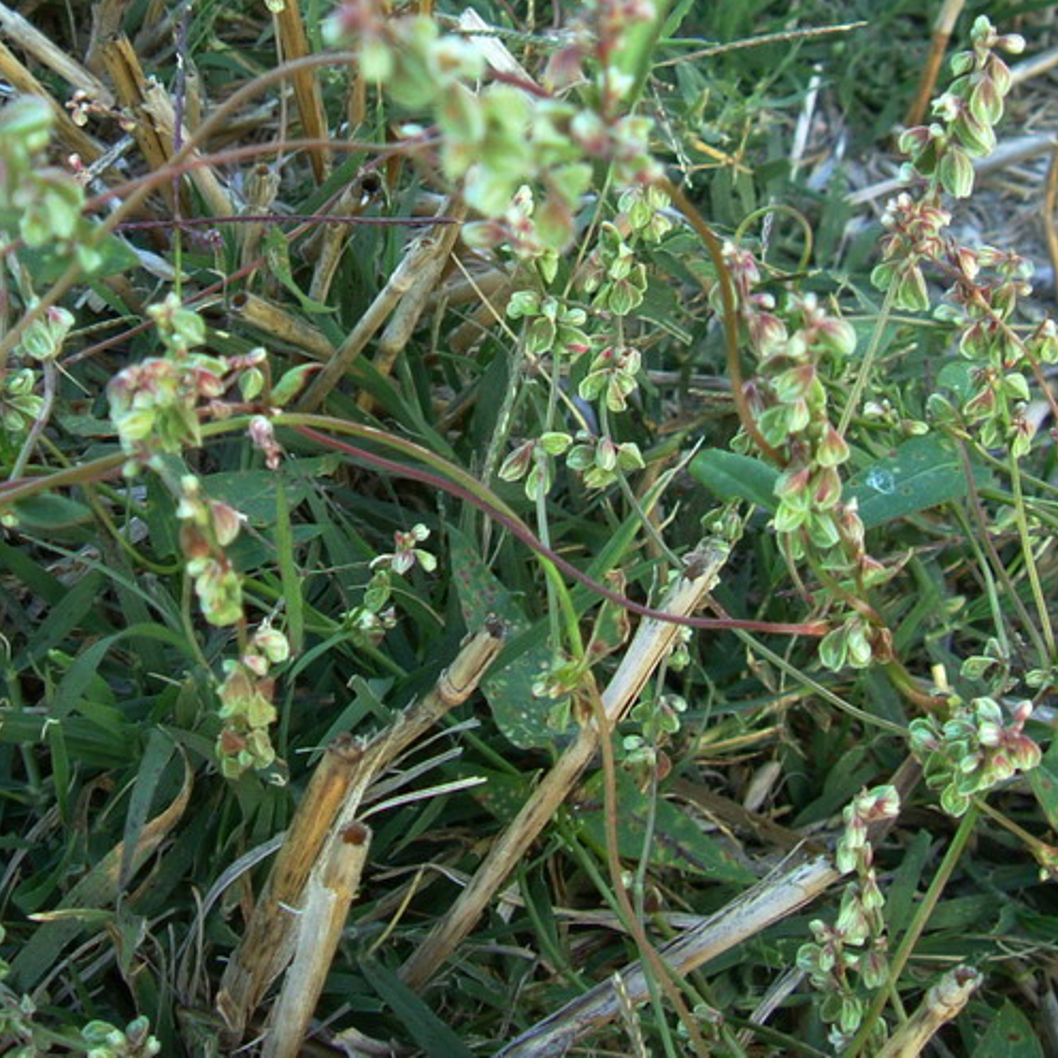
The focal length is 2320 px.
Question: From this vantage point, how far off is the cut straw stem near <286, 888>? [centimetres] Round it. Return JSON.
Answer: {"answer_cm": 31}

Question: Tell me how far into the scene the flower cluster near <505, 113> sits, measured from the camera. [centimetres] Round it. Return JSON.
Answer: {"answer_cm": 23}

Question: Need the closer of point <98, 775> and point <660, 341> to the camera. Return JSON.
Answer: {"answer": "point <98, 775>"}

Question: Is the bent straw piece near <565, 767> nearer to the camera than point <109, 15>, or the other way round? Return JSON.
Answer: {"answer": "bent straw piece near <565, 767>"}

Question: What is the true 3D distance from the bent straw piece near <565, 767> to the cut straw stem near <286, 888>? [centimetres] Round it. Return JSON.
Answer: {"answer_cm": 4}

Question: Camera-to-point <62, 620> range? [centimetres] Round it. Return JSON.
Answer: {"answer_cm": 35}

